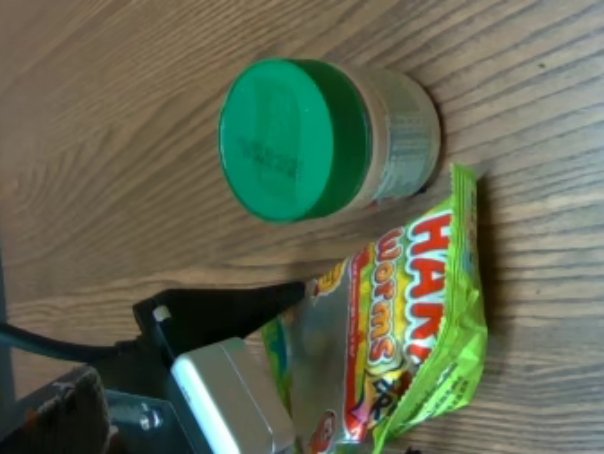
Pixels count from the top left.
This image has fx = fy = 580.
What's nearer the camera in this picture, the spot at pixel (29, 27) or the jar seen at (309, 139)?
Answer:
The jar seen at (309, 139)
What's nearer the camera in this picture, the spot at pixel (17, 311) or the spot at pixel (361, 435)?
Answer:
The spot at pixel (361, 435)
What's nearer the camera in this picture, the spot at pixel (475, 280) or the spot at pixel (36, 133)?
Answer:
The spot at pixel (475, 280)
